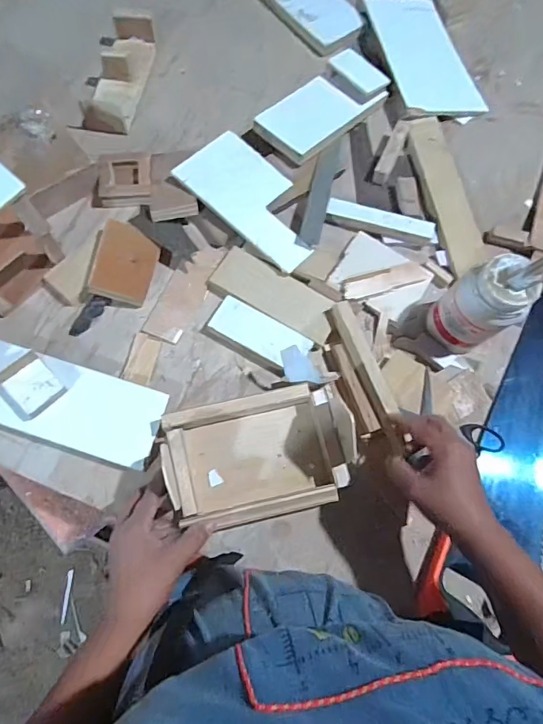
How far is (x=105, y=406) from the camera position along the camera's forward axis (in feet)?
1.733

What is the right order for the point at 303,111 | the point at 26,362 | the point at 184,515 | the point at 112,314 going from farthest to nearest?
the point at 303,111, the point at 112,314, the point at 26,362, the point at 184,515

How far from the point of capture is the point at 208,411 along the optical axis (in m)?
0.508

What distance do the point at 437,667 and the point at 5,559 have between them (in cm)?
125.6

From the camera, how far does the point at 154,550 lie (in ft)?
1.338

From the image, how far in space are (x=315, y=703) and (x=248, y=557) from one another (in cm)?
28.6

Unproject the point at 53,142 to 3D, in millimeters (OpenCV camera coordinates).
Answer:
(-306, -306, 611)

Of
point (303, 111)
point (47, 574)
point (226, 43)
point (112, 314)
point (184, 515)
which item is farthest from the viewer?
point (47, 574)

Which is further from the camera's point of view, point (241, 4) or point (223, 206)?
point (241, 4)

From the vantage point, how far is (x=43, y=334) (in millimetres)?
565

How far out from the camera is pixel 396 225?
24.97 inches

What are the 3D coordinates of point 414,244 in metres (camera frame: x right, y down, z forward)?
(0.198, -0.164, 0.638)

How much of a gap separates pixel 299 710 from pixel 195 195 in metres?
0.575

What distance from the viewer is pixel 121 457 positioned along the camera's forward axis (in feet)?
1.678

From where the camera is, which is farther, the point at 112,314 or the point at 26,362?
the point at 112,314

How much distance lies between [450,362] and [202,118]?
522 millimetres

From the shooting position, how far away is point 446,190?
2.188 feet

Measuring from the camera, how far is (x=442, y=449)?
42.9 cm

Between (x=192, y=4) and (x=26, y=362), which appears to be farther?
(x=192, y=4)

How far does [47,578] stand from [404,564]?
1027 mm

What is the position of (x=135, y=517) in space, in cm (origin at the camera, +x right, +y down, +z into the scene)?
(-13.4, 15.4, 42.7)

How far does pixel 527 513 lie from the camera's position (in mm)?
526

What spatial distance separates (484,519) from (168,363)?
38.7 centimetres
